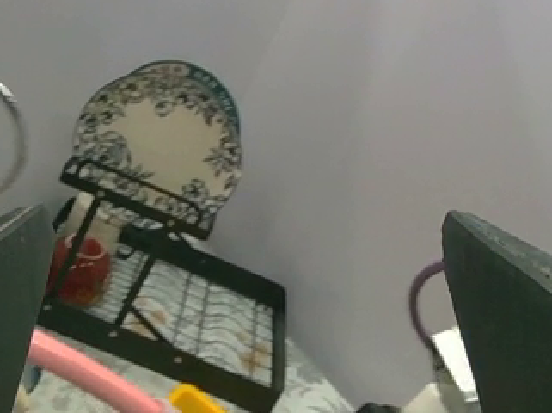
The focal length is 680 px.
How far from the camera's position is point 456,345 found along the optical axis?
292 millimetres

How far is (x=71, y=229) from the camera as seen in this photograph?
104.9 cm

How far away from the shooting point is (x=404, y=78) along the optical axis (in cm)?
102.6

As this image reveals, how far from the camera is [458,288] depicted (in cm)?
14.4

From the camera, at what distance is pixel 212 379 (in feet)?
3.107

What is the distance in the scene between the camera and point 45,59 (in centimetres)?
93.1

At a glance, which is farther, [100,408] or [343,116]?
[343,116]

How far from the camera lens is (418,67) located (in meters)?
1.008

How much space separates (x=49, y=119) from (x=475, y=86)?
2.070 ft

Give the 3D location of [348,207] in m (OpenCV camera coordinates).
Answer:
(0.118, -0.001, 1.125)

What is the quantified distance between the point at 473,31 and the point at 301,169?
38.1 cm

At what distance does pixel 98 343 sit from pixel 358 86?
0.555 m

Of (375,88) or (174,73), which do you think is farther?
(375,88)

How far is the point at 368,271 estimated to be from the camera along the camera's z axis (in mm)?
1113

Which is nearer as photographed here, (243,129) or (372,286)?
(372,286)

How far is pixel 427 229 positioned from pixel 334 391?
31.1cm

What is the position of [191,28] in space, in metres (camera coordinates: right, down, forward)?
(-0.136, -0.287, 1.063)
